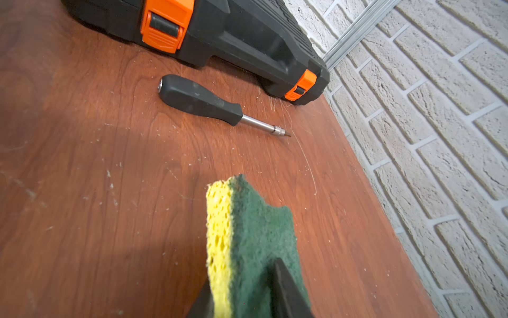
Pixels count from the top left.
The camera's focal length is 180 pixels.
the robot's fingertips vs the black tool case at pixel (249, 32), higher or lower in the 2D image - Lower.
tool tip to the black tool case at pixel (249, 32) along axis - 0.22 metres.
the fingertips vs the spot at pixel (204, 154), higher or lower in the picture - Lower.
